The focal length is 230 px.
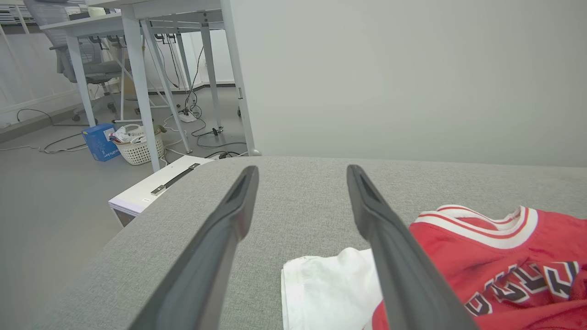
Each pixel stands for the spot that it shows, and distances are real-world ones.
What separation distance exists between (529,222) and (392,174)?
178 millimetres

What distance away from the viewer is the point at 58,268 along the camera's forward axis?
689mm

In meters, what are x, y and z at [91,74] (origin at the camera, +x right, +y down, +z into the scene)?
(-1.713, -0.703, 1.833)

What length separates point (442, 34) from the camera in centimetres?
48.5

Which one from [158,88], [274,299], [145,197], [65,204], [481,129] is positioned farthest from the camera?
[158,88]

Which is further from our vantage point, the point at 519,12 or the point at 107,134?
the point at 107,134

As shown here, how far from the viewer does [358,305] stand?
199 mm

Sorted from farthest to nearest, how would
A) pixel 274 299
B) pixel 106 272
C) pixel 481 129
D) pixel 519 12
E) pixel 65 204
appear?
pixel 65 204
pixel 481 129
pixel 519 12
pixel 106 272
pixel 274 299

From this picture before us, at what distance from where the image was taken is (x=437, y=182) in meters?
0.348

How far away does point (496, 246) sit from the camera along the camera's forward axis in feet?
0.664

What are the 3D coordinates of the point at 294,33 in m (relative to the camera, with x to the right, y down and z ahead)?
(0.005, -0.316, 0.565)

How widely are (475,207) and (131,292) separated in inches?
16.81

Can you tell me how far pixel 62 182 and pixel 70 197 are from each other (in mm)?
245

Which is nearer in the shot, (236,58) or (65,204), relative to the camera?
(236,58)

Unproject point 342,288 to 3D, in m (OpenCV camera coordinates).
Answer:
(0.048, 0.127, 0.212)

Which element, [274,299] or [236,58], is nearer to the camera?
[274,299]

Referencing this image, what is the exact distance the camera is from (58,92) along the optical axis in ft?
7.114

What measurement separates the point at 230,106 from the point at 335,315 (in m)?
2.279

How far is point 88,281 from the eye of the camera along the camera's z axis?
9.94 inches

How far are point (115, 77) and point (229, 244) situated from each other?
2.553 m

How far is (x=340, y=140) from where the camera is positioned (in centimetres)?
67.5

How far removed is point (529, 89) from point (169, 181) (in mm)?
1038

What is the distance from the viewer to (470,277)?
0.180m
